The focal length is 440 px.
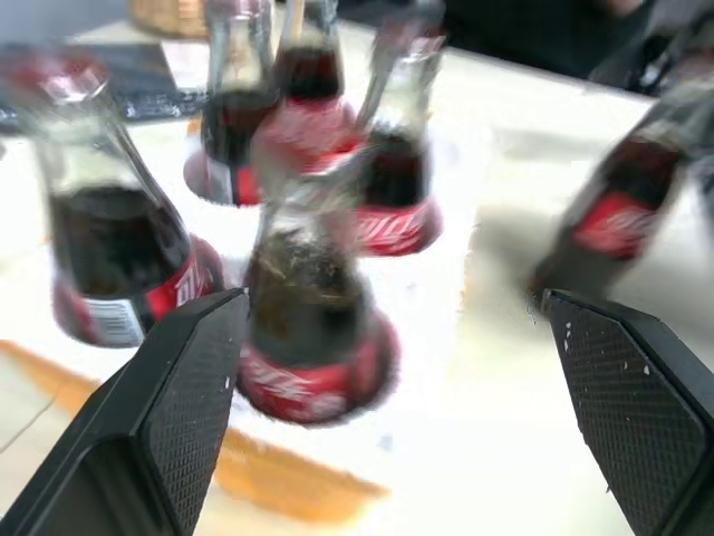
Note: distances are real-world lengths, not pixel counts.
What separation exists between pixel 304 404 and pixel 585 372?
9.1 centimetres

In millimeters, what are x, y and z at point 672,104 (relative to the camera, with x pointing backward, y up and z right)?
(-244, 93, 177)

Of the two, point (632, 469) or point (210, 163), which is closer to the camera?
point (632, 469)

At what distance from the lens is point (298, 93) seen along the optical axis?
0.260m

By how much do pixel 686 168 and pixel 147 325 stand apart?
29.0 centimetres

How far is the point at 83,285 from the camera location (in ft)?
0.522

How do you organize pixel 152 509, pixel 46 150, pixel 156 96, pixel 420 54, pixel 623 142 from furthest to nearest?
pixel 156 96, pixel 623 142, pixel 420 54, pixel 46 150, pixel 152 509

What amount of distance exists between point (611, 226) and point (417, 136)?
14.1cm

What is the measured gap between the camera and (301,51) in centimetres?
25.1

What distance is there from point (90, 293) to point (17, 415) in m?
0.136

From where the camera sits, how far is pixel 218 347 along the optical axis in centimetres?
8.3

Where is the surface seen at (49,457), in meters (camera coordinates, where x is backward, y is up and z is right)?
(-0.055, -0.024, -0.039)

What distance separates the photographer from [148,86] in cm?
49.9

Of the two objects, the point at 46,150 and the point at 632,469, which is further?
the point at 46,150

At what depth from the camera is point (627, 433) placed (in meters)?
0.072

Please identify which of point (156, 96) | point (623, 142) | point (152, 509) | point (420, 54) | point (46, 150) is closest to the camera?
point (152, 509)

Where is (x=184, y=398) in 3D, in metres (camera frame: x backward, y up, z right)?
(-0.068, -0.020, -0.027)

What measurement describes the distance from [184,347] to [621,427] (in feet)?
0.241

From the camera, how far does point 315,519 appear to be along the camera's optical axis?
0.681 feet

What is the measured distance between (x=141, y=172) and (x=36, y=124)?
0.034 meters

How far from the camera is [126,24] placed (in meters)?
0.616

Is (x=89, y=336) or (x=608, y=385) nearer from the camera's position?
(x=608, y=385)

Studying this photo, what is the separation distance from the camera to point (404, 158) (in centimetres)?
21.7
